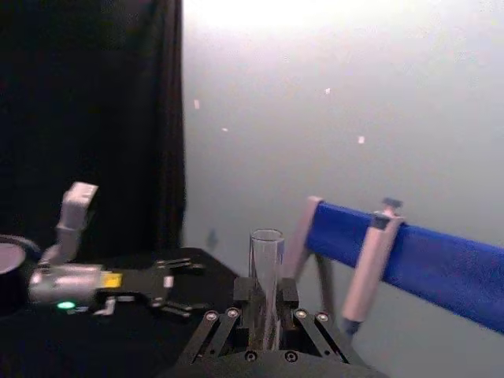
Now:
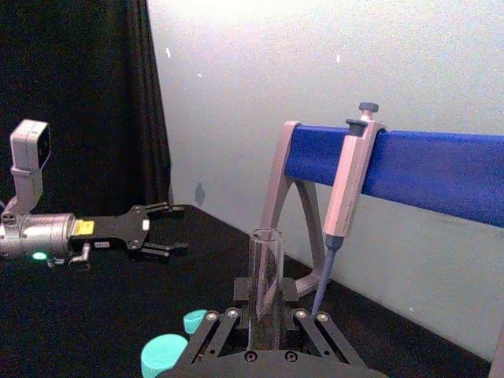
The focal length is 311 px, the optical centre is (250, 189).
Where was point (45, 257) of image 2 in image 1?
[72, 306]
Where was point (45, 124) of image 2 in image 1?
[93, 187]
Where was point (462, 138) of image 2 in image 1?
[480, 247]
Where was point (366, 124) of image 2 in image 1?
[389, 219]
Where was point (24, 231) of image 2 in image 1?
[55, 281]
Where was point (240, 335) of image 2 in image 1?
on the gripper
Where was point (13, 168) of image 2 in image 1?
[62, 226]
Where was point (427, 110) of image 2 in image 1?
[444, 201]
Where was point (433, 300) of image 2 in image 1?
out of view
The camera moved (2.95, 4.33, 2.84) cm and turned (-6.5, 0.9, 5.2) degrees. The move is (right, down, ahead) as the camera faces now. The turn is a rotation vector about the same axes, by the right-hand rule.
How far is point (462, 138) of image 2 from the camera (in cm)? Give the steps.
Match in image 1: (480, 247)
Lens distortion: small
With the camera's turn undone = (480, 247) rotated by (6.5, -0.9, -5.2) degrees = (473, 190)
Shift in y = 190 - 138 = 52 px
Pixels from centre = 190 - 189 = 1 px
Depth = (focal length * move down - pixels from centre * move ahead) / shift = (311 * 4.33 - 1 * 2.84) / 52 = (1346.63 - 2.84) / 52 = 1343.79 / 52 = 25.8 cm
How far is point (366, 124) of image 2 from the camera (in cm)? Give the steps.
Match in image 1: (389, 219)
Lens distortion: small
With the camera's turn undone = (389, 219) rotated by (6.5, -0.9, -5.2) degrees = (383, 171)
Shift in y = 171 - 124 = 47 px
Pixels from centre = 171 - 189 = -18 px
Depth = (focal length * move down - pixels from centre * move ahead) / shift = (311 * 4.33 - (-18) * 2.84) / 47 = (1346.63 - (-51.12)) / 47 = 1397.75 / 47 = 29.7 cm
